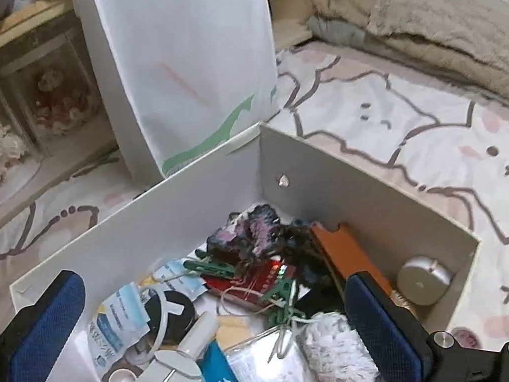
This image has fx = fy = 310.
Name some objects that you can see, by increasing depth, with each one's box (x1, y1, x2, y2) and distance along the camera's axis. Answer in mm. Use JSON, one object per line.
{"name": "green clothespin", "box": [267, 306, 305, 328], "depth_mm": 250}
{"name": "green clothespin", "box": [259, 278, 295, 306], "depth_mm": 272}
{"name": "green clothespin", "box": [183, 260, 236, 280], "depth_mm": 295}
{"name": "clear plastic container", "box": [0, 30, 99, 154], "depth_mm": 552}

